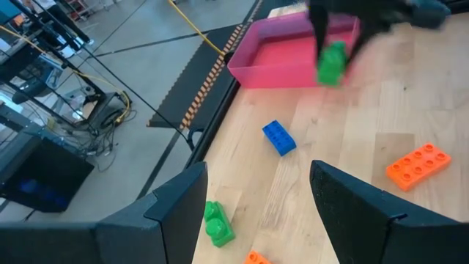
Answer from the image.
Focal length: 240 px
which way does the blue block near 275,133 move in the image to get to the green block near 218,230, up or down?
down
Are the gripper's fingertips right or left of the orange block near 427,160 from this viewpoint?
left
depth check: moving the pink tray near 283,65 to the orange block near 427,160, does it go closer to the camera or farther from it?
closer
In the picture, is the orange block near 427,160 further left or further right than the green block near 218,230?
right
